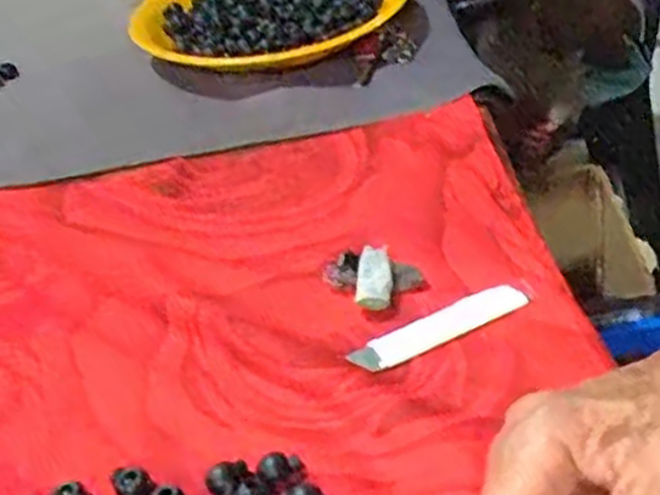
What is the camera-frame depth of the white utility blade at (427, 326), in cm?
45.4
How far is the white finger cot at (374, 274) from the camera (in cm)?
47.3
